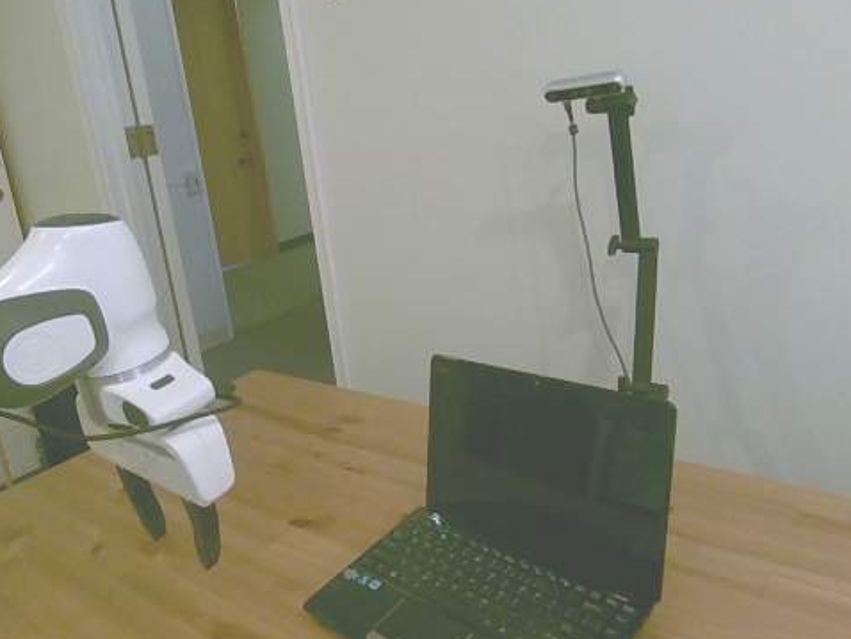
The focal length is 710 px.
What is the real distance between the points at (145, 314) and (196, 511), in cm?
18.8
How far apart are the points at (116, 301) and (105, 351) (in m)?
0.04
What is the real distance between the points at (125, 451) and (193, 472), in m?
0.12
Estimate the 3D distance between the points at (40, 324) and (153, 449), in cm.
16.9
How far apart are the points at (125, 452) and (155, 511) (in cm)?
9.4
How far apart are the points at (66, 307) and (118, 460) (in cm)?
21.6
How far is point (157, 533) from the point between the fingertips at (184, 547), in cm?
4.1
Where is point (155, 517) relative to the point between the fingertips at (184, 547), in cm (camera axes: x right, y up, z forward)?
-3.4, 2.4, 1.9
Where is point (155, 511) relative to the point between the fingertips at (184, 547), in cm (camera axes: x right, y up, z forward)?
-3.4, 3.0, 1.8
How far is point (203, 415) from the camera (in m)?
0.61
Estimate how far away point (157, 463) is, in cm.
63.4
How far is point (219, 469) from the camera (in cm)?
60.7
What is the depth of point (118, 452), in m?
0.68
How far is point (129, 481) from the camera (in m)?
0.71
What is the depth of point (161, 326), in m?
0.63
